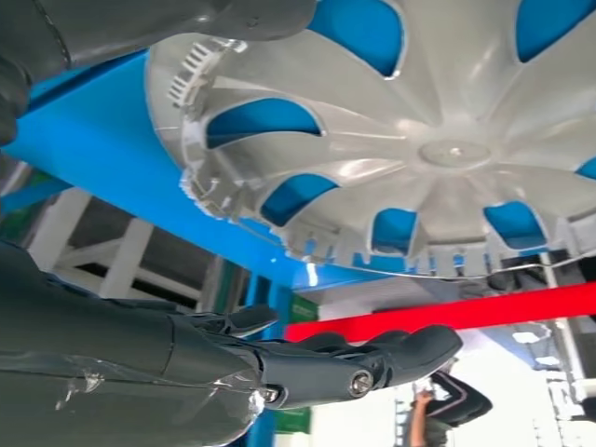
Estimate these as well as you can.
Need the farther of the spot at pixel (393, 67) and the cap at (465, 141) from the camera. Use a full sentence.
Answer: Looking at the spot at pixel (393, 67) and the cap at (465, 141), the one further back is the cap at (465, 141).
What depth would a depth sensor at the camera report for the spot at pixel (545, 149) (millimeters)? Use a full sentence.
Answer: The spot at pixel (545, 149) has a depth from the camera of 336 mm.
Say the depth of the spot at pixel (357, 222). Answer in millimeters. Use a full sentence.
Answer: In camera coordinates, the spot at pixel (357, 222) has a depth of 450 mm.
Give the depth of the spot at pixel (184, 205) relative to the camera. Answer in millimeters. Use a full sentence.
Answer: Measured from the camera, the spot at pixel (184, 205) is 432 mm away.
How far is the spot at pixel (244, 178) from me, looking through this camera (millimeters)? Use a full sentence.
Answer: In this image, the depth of the spot at pixel (244, 178) is roughly 384 mm.
